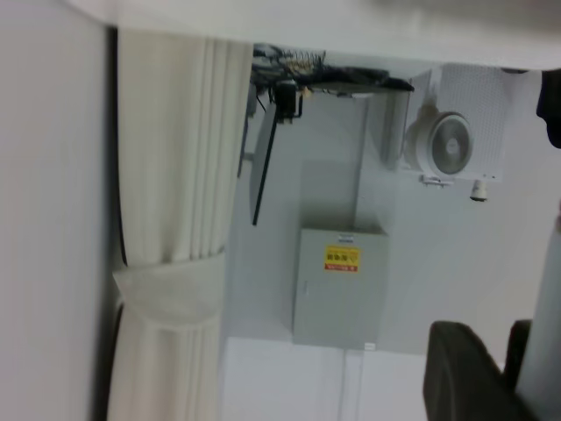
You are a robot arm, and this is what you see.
Operator: Depth-wise, which is further back, pixel 133,164 or pixel 465,172?
Robot: Pixel 465,172.
Operator: Pixel 133,164 from pixel 501,124, distance?
Robot: 2.81 metres.
Operator: What is the depth value of pixel 180,381?
Robot: 0.80 metres.
Operator: I'm trying to figure out if pixel 362,80 or pixel 425,180 is closer to the camera. Which?
Robot: Pixel 362,80.
Operator: What distance separates pixel 309,295 from the camera?
Robot: 3.42 metres.
Operator: What is the depth value of pixel 501,124?
Robot: 3.06 metres.
